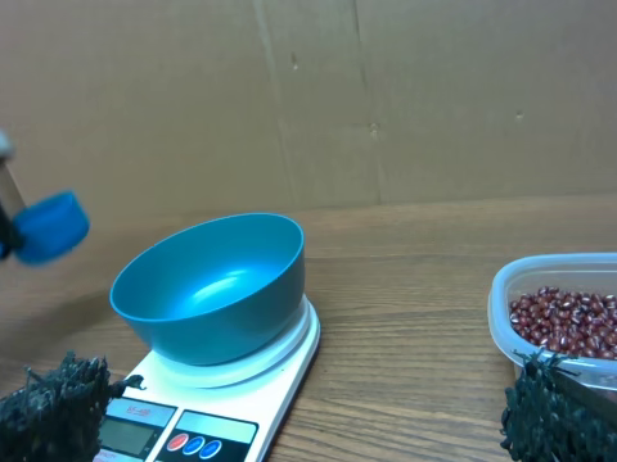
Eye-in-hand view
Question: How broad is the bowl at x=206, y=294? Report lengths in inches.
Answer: Around 5.3 inches

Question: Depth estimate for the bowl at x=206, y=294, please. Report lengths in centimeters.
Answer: Around 42.1 centimeters

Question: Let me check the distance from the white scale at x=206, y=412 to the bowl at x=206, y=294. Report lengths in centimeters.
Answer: Around 13.5 centimeters

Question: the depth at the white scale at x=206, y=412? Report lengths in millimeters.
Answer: Around 309 millimeters

